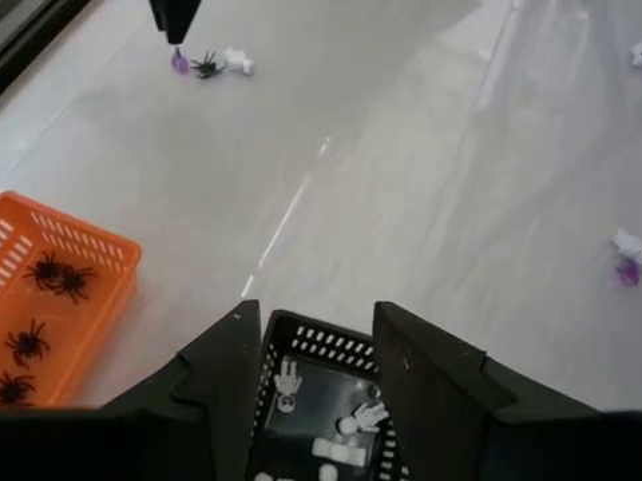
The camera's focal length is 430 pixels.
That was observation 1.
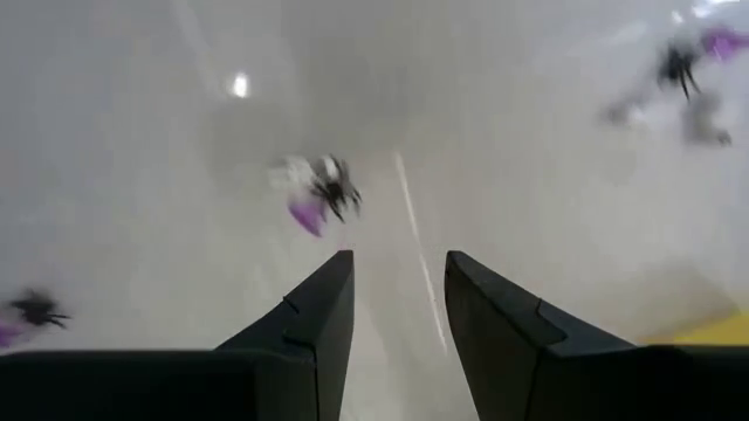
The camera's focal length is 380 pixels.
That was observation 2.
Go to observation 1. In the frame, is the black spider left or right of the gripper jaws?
Left
